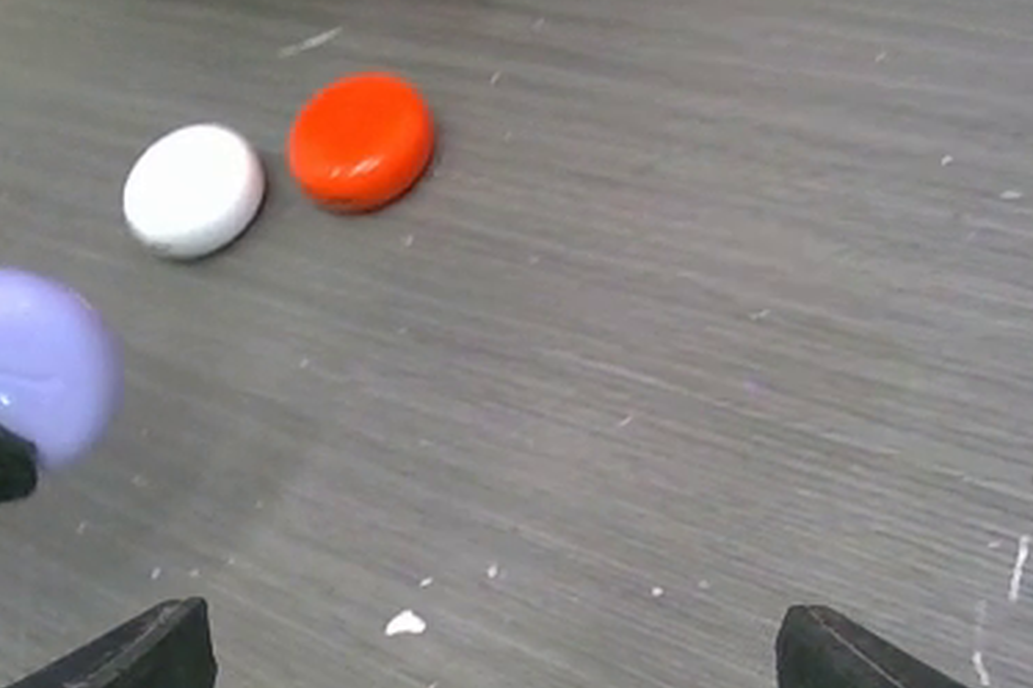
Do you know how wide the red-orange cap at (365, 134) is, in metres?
About 0.049 m, judging by the image.
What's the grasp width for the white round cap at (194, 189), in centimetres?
My estimate is 4.8 cm.
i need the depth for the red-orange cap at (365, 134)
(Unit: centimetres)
The red-orange cap at (365, 134) sits about 34.9 cm away.
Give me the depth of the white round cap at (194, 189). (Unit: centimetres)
About 36.1 cm from the camera.
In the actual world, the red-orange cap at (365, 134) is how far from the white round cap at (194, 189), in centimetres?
Estimated: 6.1 cm.
